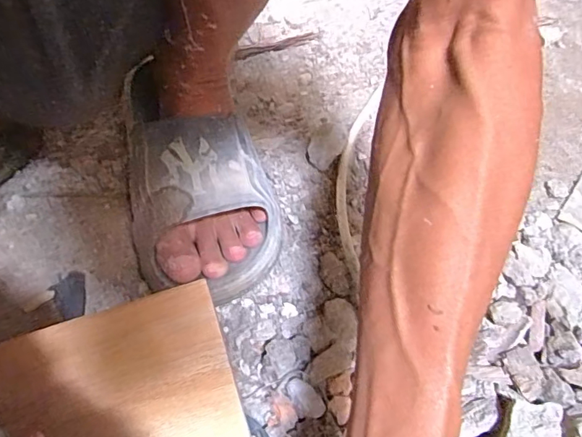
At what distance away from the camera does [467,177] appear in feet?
0.657

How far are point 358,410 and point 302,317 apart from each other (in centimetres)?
18.1

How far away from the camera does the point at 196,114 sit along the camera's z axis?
0.414 meters

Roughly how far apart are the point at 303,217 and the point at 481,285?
0.266 meters

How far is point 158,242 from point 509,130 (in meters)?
0.284

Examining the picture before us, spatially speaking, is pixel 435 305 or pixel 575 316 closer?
pixel 435 305

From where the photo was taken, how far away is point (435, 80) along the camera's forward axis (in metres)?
0.224

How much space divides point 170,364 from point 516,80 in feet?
0.771

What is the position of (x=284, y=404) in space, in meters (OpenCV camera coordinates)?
(-0.004, 0.136, 0.337)

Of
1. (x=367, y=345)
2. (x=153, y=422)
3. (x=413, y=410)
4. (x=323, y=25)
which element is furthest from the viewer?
(x=323, y=25)

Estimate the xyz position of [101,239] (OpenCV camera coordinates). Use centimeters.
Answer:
(-17.3, 2.1, 45.3)

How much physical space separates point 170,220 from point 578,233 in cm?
36.8

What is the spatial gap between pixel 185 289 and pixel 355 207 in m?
0.210

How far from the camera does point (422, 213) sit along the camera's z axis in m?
0.208

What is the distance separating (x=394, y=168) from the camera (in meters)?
0.228

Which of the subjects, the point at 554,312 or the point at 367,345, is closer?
the point at 367,345

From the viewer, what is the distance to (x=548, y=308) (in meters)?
0.376

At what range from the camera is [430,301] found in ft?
0.646

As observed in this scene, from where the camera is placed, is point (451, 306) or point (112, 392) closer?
point (451, 306)

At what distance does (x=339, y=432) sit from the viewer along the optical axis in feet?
1.052

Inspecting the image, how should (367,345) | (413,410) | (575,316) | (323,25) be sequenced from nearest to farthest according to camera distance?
(413,410) → (367,345) → (575,316) → (323,25)

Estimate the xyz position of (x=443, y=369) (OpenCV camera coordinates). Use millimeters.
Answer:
(64, 64, 189)

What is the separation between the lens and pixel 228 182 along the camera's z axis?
1.357 ft
